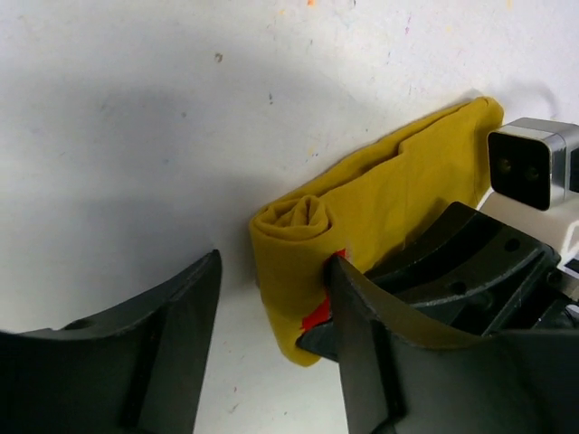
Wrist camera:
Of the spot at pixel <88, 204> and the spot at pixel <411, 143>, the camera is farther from the spot at pixel <411, 143>.
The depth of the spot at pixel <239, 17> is 4.7 inches.
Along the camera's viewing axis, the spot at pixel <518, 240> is 6.6 inches out.
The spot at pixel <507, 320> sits 6.6 inches from the camera.
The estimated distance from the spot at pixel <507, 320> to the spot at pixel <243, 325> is 5.0 inches.
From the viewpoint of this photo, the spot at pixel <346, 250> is 6.2 inches away.
